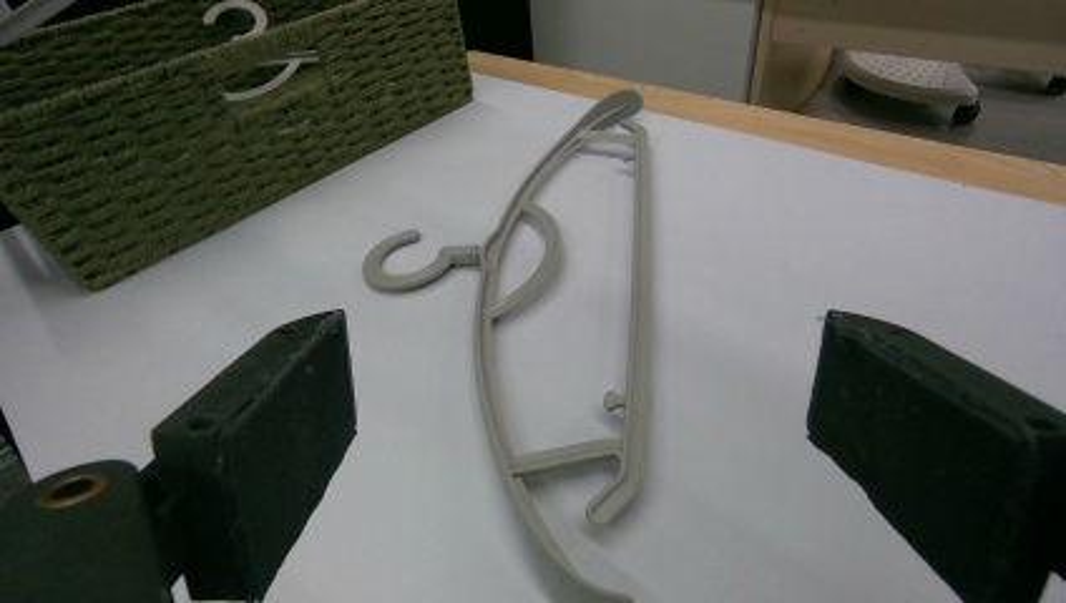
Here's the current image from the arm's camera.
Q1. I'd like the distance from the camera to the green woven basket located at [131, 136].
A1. About 36.5 centimetres from the camera.

